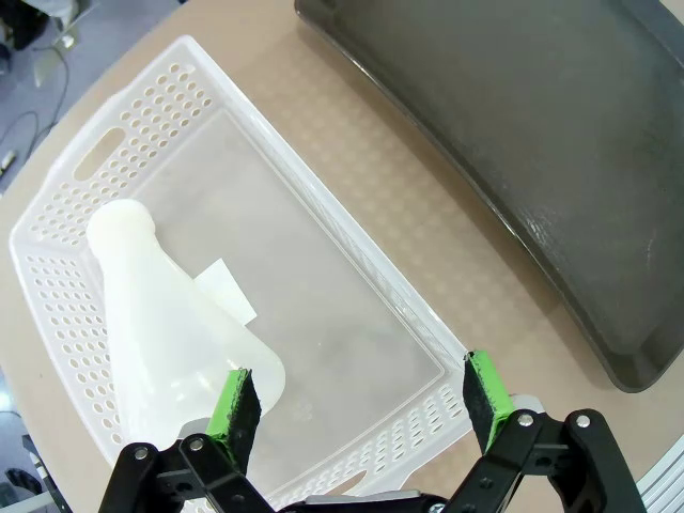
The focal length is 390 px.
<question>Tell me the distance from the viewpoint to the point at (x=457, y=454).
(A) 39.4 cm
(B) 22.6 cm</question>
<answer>B</answer>
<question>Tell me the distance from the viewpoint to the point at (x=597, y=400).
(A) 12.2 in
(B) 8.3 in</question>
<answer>B</answer>
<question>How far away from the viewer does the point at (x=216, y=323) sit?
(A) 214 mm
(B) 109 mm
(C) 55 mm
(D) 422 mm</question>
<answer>A</answer>
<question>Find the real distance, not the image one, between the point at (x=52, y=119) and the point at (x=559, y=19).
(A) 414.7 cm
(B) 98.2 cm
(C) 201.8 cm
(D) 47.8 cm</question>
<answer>C</answer>
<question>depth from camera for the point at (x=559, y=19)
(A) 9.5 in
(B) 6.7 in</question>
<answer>A</answer>
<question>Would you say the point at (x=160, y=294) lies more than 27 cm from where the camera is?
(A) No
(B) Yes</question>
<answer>A</answer>
